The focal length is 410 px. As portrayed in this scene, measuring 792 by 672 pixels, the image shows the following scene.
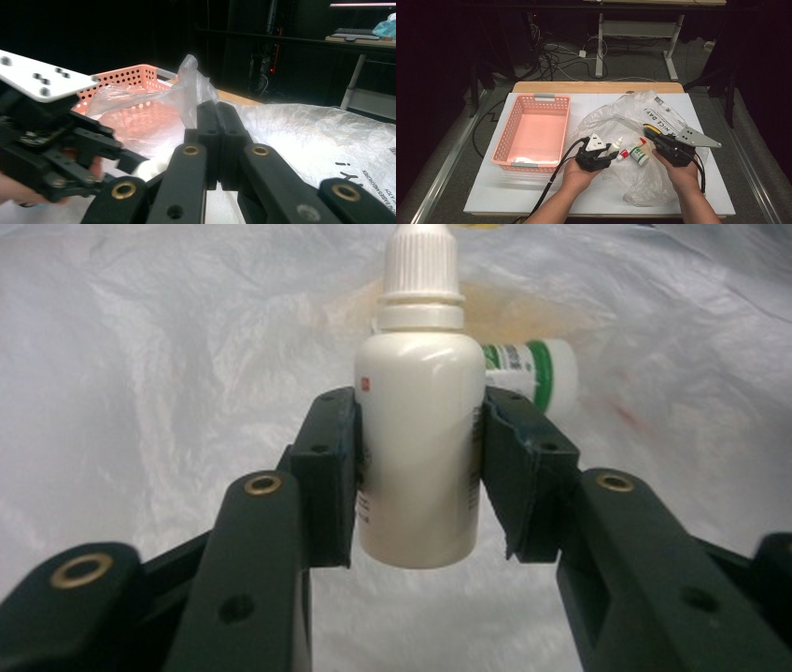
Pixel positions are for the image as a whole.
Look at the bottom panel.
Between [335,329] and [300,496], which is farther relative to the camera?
[335,329]

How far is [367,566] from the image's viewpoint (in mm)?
152

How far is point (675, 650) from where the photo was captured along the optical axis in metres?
0.042

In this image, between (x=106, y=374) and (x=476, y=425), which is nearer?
(x=476, y=425)

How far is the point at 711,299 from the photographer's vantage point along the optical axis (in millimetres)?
260

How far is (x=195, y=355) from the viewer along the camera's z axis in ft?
0.681

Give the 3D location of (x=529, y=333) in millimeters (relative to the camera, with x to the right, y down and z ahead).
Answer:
(80, -70, 244)

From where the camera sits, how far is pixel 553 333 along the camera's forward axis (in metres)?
0.245

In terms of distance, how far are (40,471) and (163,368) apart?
68 mm

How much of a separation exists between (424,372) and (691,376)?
0.212m

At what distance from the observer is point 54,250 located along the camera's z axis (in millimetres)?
263

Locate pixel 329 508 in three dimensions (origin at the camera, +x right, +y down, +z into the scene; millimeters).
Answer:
(-13, 11, 77)

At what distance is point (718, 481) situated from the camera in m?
0.189

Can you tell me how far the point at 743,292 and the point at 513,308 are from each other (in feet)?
0.480

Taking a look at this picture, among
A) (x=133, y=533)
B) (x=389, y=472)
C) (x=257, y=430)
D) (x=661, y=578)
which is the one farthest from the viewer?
(x=257, y=430)

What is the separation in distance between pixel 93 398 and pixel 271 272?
0.123 metres

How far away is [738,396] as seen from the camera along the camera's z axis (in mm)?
217

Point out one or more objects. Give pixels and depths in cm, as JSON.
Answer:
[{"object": "small white dropper bottle", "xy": [417, 424], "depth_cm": 9.5}]
